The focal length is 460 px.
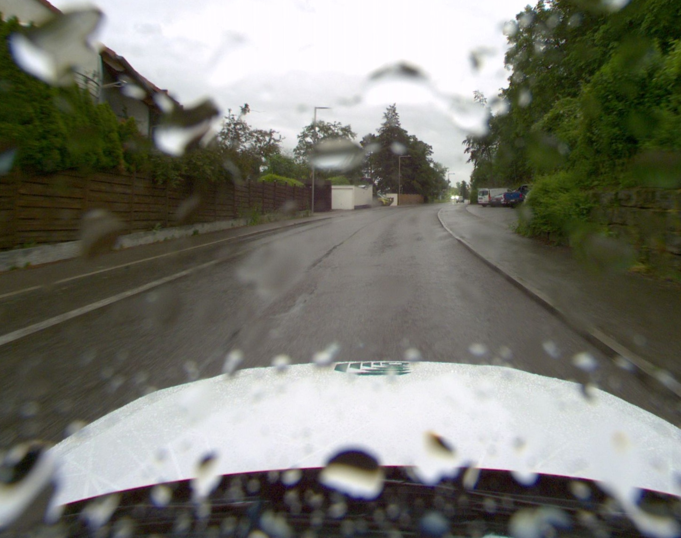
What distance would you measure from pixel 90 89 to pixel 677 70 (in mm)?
14757

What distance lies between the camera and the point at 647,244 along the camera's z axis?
25.8 ft

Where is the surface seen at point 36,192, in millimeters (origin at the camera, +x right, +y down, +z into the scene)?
(-6095, -1565, 9402)

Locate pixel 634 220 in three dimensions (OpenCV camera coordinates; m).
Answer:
(5.63, -0.92, 8.38)

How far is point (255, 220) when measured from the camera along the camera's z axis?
22.1m

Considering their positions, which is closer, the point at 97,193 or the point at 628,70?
the point at 628,70

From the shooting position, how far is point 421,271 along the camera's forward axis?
9.03m

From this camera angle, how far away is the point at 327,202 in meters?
42.4

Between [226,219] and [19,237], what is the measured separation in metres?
10.3

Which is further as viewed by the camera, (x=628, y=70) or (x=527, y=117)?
(x=527, y=117)

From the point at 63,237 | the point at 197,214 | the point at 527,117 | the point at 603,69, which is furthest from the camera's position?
the point at 527,117

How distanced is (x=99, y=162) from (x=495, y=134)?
63.1 metres

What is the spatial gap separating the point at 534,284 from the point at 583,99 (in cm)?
563

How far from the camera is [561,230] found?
1126 centimetres

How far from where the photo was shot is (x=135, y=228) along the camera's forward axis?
13.1 meters

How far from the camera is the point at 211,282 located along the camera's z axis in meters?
8.37

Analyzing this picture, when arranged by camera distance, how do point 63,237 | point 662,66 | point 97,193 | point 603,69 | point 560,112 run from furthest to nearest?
point 560,112, point 97,193, point 63,237, point 603,69, point 662,66

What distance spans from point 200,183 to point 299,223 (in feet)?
26.7

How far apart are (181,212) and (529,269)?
1168 centimetres

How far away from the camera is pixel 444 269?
29.9 ft

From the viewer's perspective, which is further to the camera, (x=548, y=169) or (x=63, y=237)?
(x=548, y=169)

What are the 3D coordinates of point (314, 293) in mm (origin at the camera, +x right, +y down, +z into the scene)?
(-385, 339, 7393)

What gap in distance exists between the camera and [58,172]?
9.91 metres
